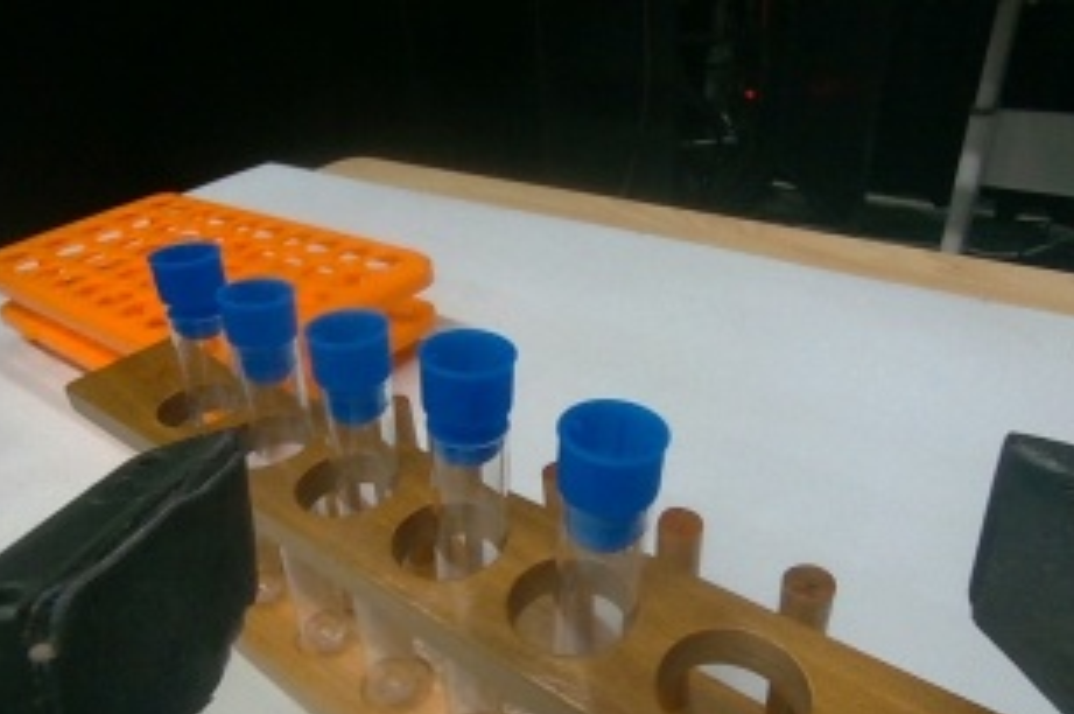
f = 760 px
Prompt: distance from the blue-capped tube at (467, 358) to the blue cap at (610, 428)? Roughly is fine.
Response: 0.03 metres

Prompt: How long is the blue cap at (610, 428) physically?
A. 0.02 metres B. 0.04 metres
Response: A

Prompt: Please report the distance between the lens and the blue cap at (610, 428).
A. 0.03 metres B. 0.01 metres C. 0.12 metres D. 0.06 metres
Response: C

